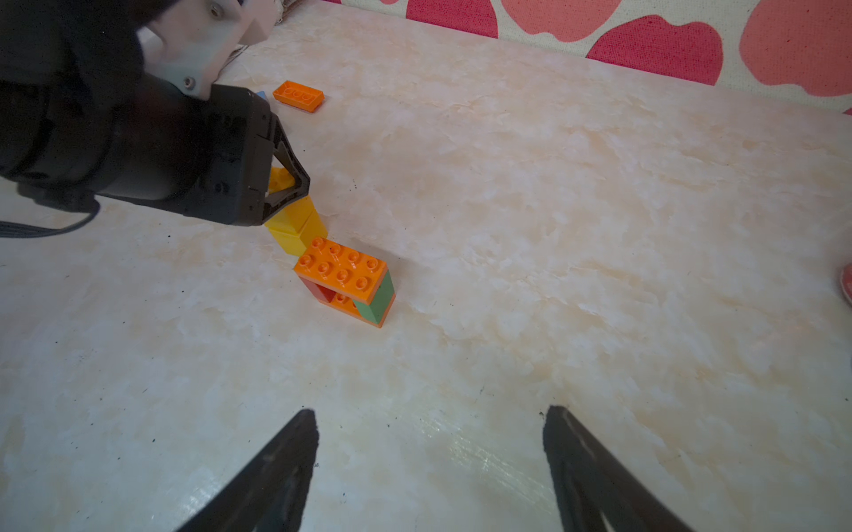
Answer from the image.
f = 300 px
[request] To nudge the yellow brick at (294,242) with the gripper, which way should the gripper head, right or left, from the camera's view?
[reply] Left.
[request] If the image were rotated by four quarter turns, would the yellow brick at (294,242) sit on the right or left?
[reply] Left.
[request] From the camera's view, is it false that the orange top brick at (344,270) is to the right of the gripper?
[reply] Yes.
